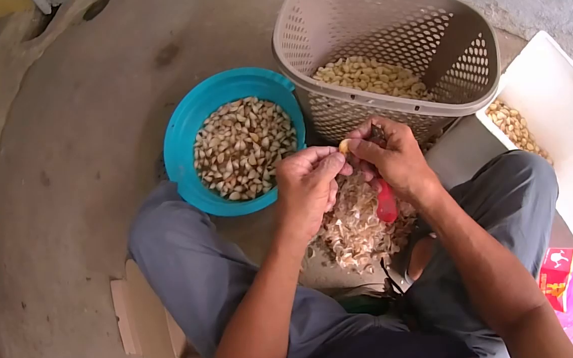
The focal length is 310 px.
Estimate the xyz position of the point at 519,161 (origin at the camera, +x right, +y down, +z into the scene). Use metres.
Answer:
(0.356, -0.034, 0.376)

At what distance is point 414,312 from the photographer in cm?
40.7

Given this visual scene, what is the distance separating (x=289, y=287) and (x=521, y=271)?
306 mm

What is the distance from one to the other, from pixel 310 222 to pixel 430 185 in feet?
0.52

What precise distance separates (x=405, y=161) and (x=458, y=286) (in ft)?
0.69

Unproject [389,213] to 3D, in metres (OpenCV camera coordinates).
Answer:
(0.150, 0.050, 0.431)

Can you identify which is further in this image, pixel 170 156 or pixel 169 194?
pixel 170 156

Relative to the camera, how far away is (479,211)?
0.41 meters

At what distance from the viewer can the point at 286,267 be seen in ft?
1.22

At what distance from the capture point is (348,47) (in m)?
0.82

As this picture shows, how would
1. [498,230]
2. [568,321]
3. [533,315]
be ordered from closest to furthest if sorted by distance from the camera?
[533,315] → [498,230] → [568,321]

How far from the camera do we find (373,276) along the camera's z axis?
2.717 ft

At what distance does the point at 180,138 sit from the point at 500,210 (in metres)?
0.79

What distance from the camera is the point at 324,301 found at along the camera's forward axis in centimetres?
47.0

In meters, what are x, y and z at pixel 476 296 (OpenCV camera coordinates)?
(0.249, 0.156, 0.329)

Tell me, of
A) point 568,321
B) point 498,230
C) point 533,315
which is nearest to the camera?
point 533,315

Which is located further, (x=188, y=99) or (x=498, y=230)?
(x=188, y=99)

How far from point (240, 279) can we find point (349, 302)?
0.24 m

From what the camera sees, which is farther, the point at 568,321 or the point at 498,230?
the point at 568,321

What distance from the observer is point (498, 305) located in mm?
297

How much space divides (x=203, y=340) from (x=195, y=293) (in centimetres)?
7.1

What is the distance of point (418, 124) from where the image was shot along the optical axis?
0.59 meters

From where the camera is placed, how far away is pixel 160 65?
1081mm
